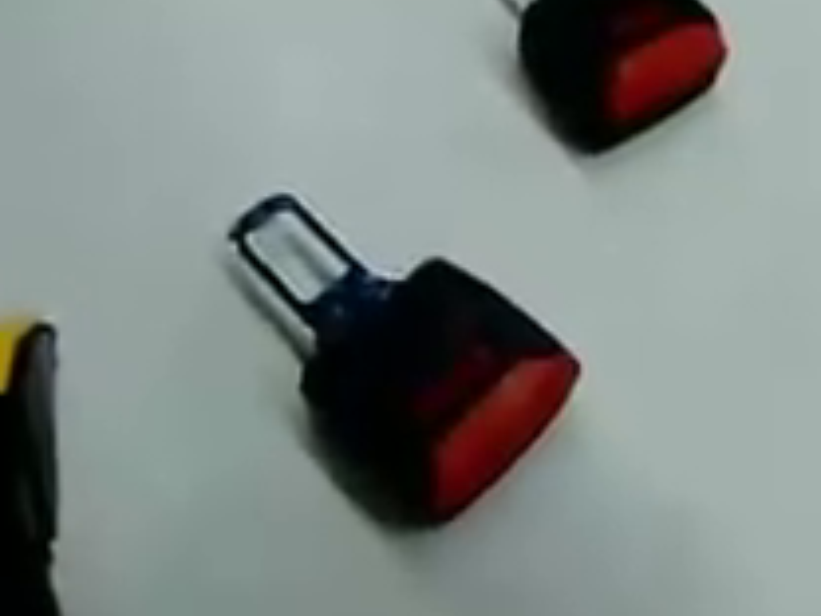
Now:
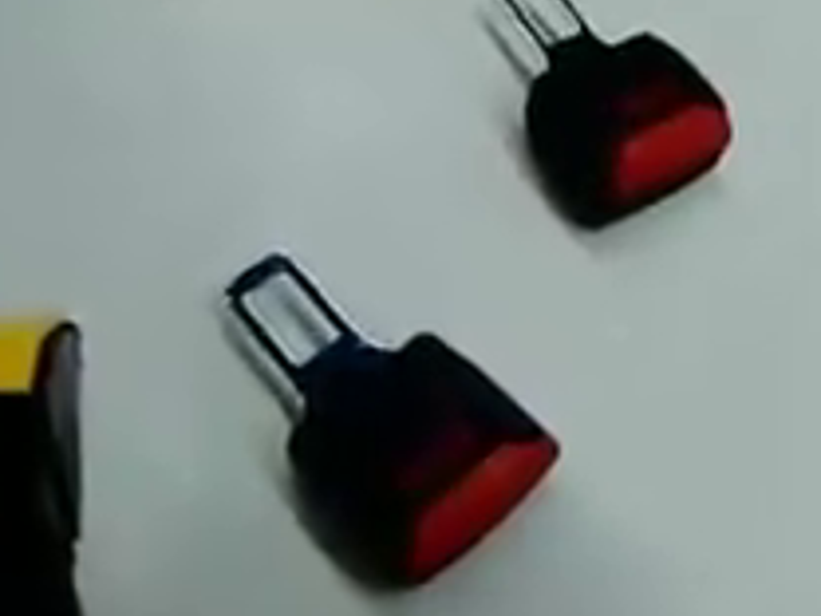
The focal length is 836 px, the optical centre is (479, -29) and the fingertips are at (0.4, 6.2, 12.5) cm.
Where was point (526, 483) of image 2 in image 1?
[550, 405]
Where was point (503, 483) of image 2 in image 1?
[525, 407]
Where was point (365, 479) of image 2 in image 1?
[381, 414]
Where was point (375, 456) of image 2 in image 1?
[390, 388]
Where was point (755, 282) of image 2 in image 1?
[762, 198]
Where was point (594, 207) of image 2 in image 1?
[593, 131]
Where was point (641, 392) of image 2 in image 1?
[657, 312]
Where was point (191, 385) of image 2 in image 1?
[198, 331]
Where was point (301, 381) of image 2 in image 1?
[311, 317]
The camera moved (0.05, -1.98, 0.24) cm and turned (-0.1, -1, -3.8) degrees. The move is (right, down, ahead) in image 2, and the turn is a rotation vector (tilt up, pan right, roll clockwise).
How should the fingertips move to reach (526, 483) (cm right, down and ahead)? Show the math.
Same point in image 1: (550, 405)
Lens distortion: too large to triangulate
Depth by eye ≈ 16.4 cm
Right of the camera ≈ 1.1 cm
Down from the camera ≈ 11.6 cm
Offset = (right, down, depth) - fingertips = (1.1, 11.6, 16.4) - (0.4, 6.2, 12.5) = (0.7, 5.4, 3.9) cm
Between the fingers? no
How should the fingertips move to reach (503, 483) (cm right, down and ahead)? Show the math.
Same point in image 1: (525, 407)
Lens distortion: too large to triangulate
Depth by eye ≈ 15.9 cm
Right of the camera ≈ 0.5 cm
Down from the camera ≈ 11.3 cm
Offset = (right, down, depth) - fingertips = (0.5, 11.3, 15.9) - (0.4, 6.2, 12.5) = (0.1, 5.1, 3.4) cm
Between the fingers? no
